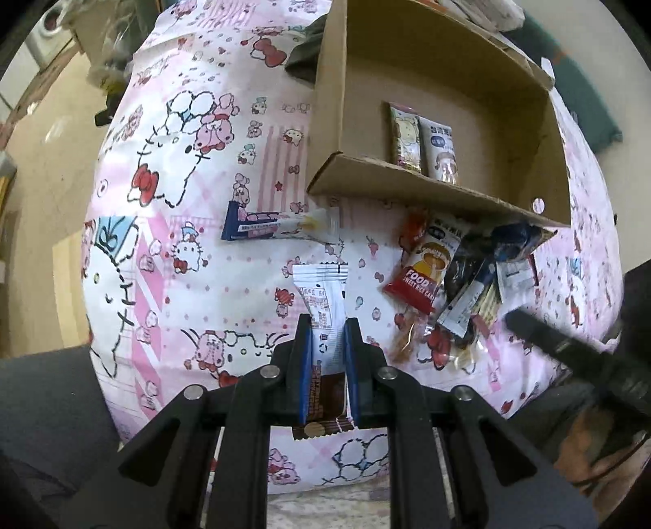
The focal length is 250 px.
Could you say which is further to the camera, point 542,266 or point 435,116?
point 542,266

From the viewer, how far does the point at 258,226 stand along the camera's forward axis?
173 mm

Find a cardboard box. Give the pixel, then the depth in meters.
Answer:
[410,184], 0.146 meters

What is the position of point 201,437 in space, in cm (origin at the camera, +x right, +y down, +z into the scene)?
(-3.7, 5.2, 5.3)

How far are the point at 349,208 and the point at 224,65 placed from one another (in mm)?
227

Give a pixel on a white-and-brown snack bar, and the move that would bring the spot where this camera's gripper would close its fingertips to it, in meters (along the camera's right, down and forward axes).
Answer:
(323,301), offset (-0.001, -0.015, -0.010)

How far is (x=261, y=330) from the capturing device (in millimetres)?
175

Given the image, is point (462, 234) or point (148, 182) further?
point (462, 234)

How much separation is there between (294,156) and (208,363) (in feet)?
0.60

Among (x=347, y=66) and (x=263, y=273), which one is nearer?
(x=263, y=273)

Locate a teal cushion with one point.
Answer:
(589,106)

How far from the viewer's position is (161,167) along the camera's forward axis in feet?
0.57

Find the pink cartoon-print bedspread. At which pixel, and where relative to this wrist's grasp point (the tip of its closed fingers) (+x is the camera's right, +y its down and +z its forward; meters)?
(196, 171), offset (-0.109, -0.109, 0.049)

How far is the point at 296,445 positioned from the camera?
6.20 inches

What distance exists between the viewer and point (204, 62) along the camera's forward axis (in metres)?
0.20

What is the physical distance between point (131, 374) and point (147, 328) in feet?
0.14

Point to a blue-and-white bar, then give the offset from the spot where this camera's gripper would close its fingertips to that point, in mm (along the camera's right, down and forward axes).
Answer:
(281, 224), offset (-33, -61, 49)

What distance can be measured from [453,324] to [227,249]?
199 mm

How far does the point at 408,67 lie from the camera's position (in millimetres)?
216

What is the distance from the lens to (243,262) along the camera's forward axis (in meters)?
0.18

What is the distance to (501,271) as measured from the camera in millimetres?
219

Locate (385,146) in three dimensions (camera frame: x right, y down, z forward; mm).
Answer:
(56, -110, 220)
